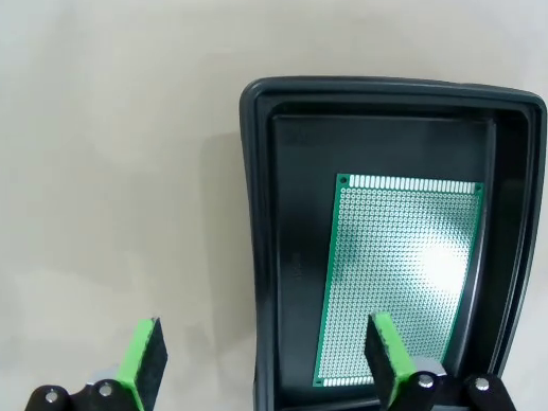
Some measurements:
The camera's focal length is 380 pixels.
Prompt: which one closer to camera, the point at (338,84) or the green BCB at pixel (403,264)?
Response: point at (338,84)

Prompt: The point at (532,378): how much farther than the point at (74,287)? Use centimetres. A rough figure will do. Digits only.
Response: 5

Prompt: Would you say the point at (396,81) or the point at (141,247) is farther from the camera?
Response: point at (141,247)

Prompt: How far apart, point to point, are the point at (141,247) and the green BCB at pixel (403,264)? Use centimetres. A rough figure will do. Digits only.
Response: 13

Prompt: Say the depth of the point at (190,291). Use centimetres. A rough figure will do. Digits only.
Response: 18

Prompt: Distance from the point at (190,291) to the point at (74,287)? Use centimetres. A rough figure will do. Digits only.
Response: 6

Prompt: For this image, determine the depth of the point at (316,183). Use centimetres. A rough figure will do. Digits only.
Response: 17

